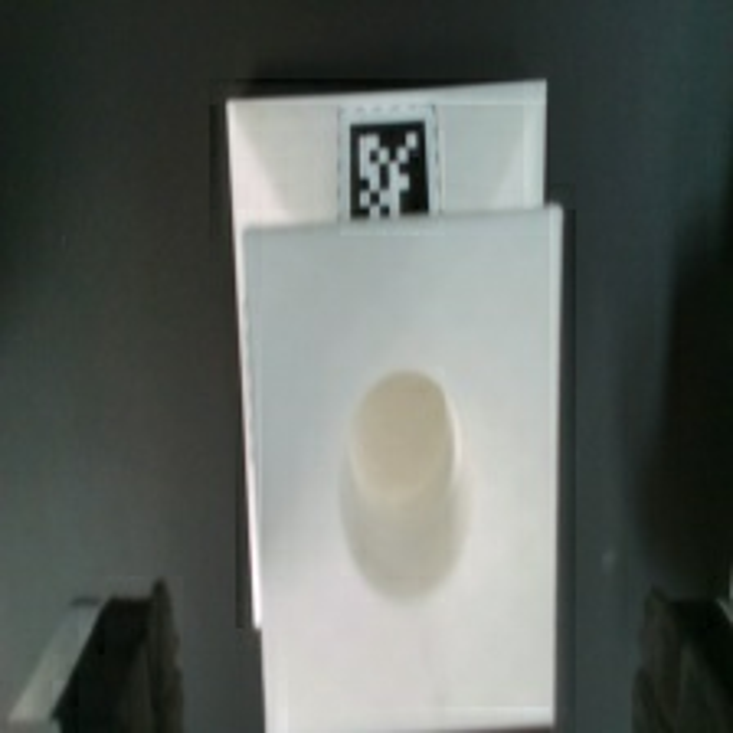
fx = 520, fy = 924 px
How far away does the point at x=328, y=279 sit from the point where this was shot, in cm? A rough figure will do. Its depth is about 9 centimetres.
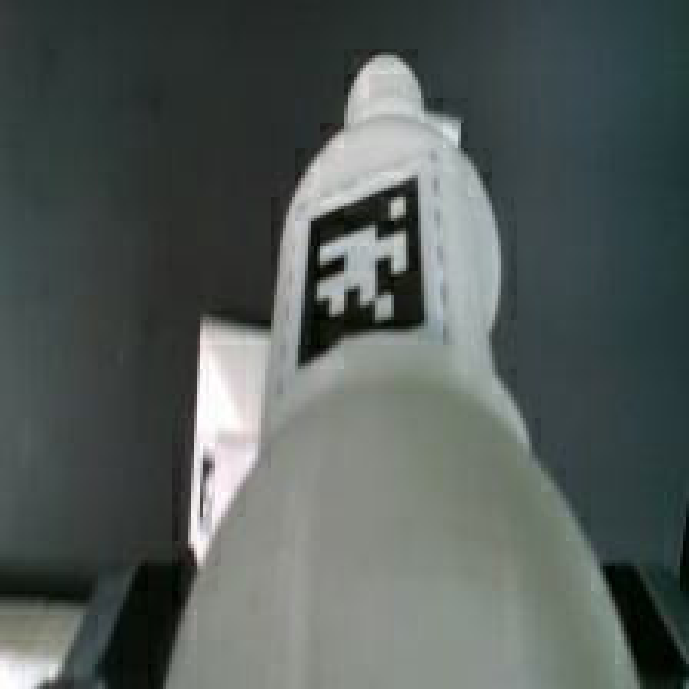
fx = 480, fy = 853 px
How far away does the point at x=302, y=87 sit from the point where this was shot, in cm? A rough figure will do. Its depth is about 23 centimetres.
